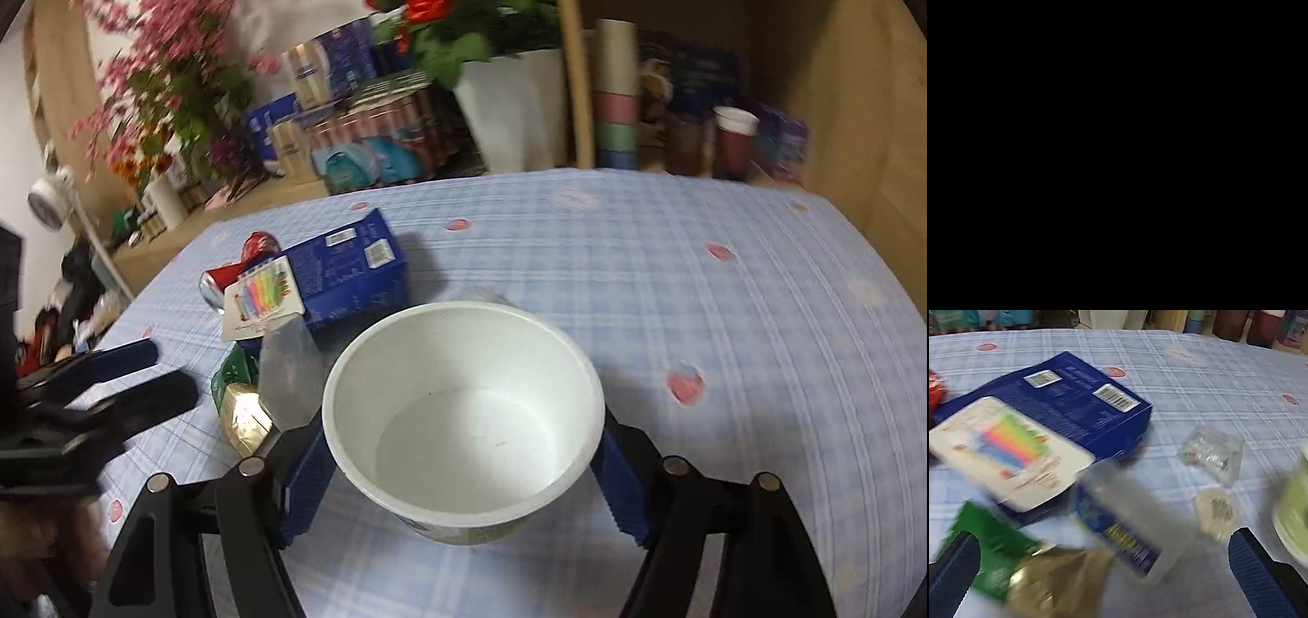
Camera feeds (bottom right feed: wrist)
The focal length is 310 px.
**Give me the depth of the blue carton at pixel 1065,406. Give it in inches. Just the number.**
9.8

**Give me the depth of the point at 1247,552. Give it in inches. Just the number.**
3.8

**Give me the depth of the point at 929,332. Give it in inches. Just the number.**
16.1

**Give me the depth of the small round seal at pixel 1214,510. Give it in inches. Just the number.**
9.4

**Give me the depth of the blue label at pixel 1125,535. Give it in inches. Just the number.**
6.9

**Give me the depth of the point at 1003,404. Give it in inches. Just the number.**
9.0

